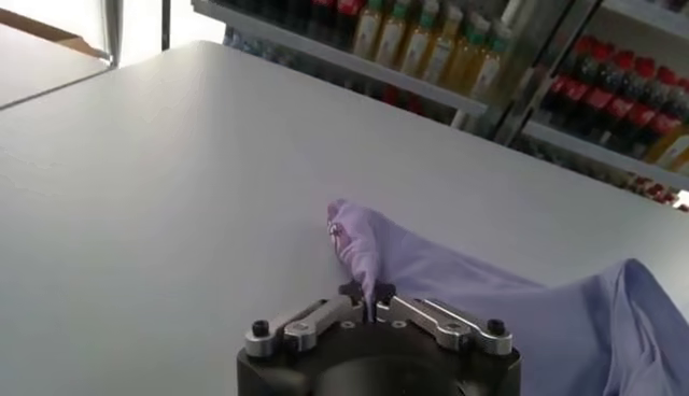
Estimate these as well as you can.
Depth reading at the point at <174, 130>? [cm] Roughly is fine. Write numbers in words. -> thirty-two centimetres
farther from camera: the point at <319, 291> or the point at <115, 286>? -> the point at <319, 291>
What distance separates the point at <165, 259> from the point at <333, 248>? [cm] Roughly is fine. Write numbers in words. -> eleven centimetres
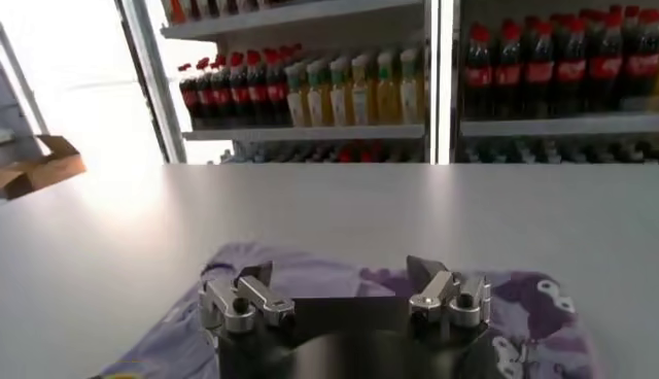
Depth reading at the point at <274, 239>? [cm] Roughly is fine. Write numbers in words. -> forty-three centimetres
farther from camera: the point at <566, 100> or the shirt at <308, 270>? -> the point at <566, 100>
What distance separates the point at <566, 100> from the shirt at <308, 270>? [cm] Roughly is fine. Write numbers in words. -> seventy-one centimetres
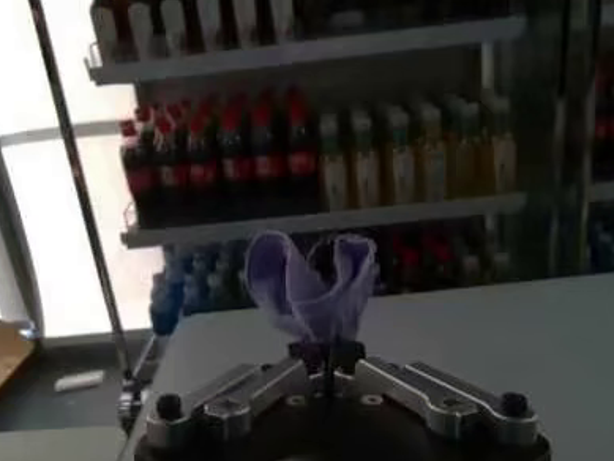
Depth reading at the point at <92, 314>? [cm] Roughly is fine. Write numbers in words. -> one hundred ninety-six centimetres
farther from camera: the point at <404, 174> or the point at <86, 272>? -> the point at <86, 272>
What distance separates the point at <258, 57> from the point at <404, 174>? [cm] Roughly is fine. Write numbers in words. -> thirty-nine centimetres
